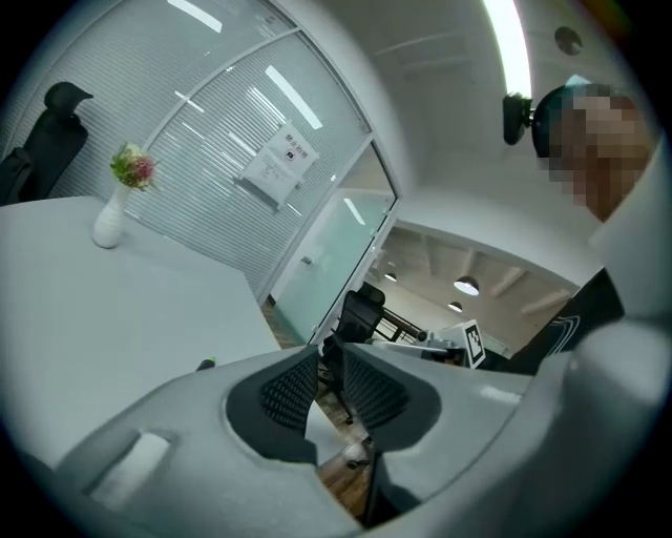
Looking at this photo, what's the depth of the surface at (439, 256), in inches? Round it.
193 in
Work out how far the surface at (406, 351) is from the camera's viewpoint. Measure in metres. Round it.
0.18 m
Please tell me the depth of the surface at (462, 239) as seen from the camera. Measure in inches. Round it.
59 in
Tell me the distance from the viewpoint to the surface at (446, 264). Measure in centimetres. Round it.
503 cm
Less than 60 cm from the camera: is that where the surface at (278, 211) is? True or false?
false
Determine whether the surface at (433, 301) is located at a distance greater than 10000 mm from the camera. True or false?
false
